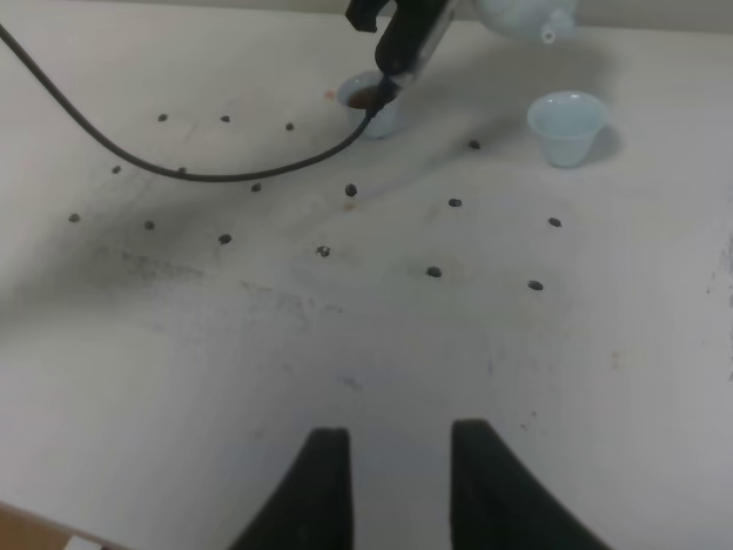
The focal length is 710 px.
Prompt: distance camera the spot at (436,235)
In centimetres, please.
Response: 55 cm

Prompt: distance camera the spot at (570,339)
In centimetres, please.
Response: 47 cm

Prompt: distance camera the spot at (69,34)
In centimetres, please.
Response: 84 cm

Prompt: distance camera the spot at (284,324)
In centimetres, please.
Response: 50 cm

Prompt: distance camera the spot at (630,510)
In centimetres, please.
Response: 12 cm

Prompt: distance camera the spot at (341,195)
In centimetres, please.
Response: 59 cm

